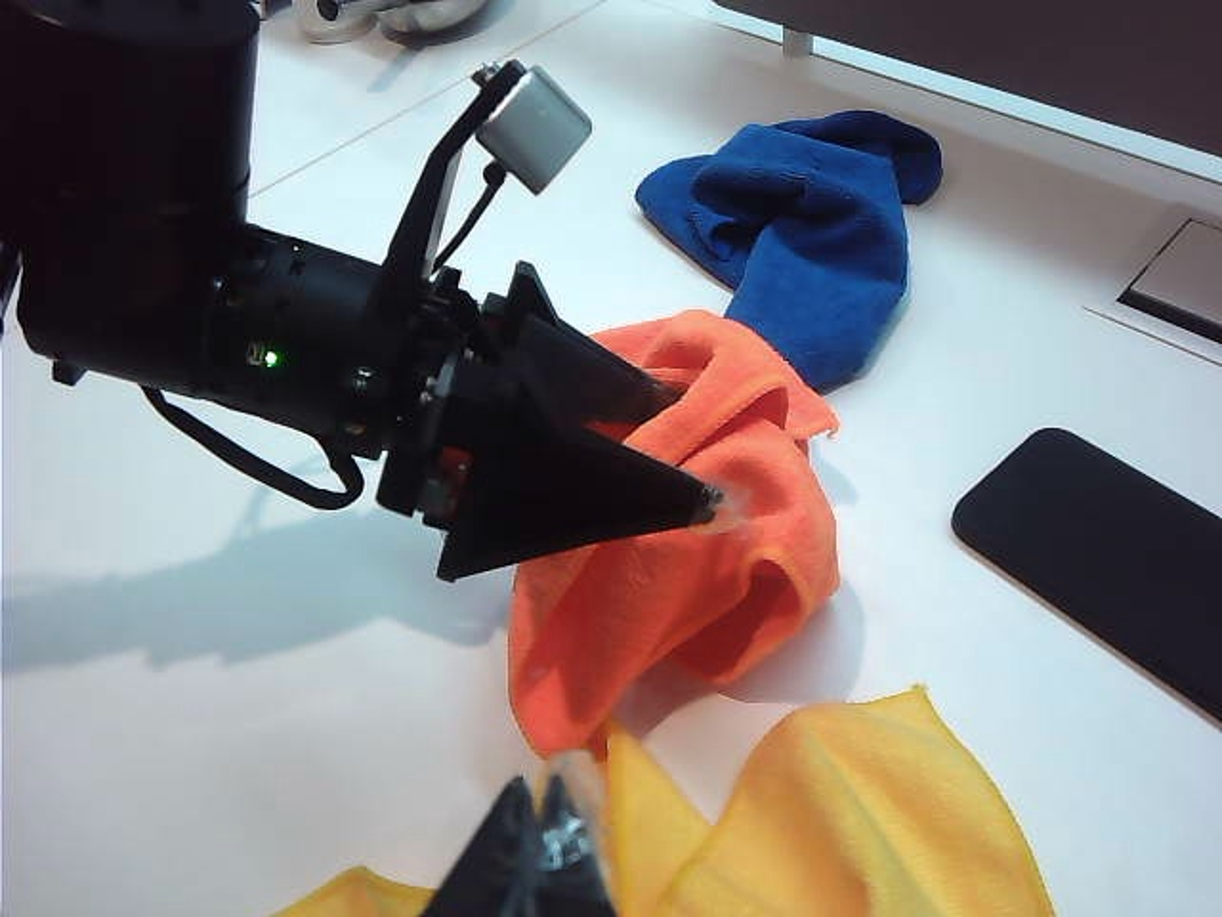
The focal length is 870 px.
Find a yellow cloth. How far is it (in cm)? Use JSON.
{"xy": [863, 812], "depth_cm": 28.6}
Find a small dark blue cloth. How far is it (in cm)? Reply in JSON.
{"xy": [791, 214], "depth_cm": 50.1}
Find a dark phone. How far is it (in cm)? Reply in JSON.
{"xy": [1104, 543], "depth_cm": 37.4}
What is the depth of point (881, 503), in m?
0.409
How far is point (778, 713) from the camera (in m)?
0.349
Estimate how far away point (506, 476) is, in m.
0.233
